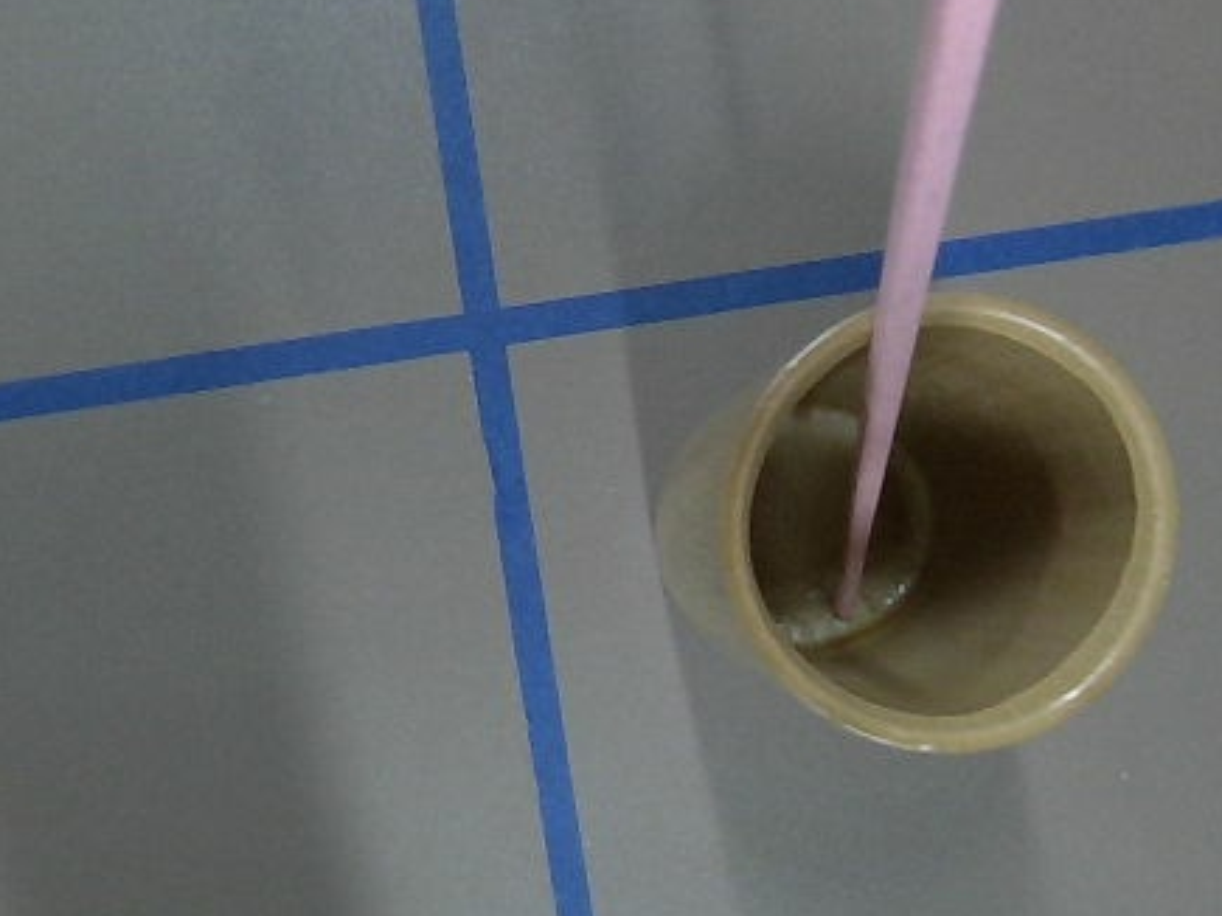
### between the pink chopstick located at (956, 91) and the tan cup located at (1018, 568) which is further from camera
The tan cup is the farther one.

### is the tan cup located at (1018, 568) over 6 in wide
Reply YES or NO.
NO

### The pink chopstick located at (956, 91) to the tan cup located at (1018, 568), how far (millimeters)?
They're about 142 mm apart.

